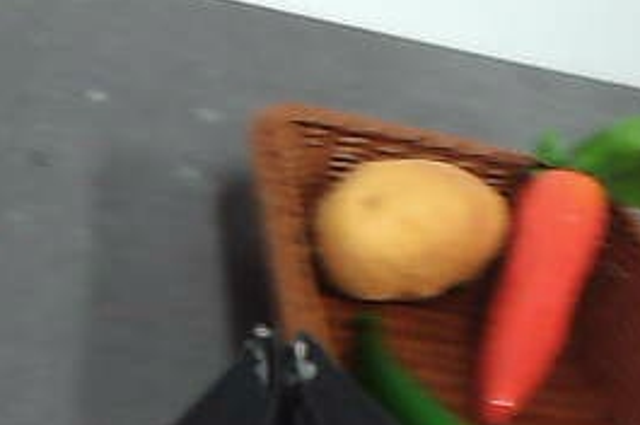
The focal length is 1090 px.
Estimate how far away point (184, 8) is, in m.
0.760
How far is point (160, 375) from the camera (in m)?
0.421
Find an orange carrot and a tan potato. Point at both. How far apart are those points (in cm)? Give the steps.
Orange carrot: at (547, 290), depth ≈ 46.4 cm
Tan potato: at (409, 228), depth ≈ 45.8 cm
Offset in the image plane ≈ 6.5 cm
Depth offset = 46.4 - 45.8 = 0.6 cm
Straight-line distance = √(offset in the image plane² + depth offset²) = √(6.5² + 0.6²) = 6.5 cm
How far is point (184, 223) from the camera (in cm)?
52.0
